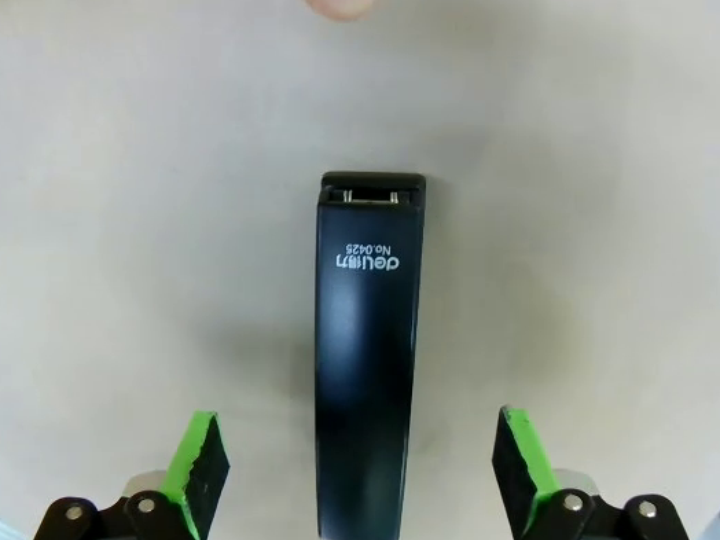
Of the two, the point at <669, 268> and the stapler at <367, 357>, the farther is the point at <669, 268>.
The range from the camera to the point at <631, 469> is 0.202 m.
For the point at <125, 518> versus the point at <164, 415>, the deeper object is the point at <164, 415>.
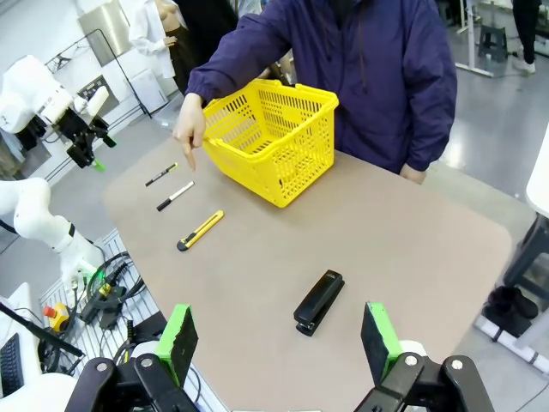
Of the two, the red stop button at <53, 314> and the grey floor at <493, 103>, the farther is the grey floor.
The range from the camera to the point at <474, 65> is 2.564 m.
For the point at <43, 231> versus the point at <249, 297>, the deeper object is the point at <43, 231>.
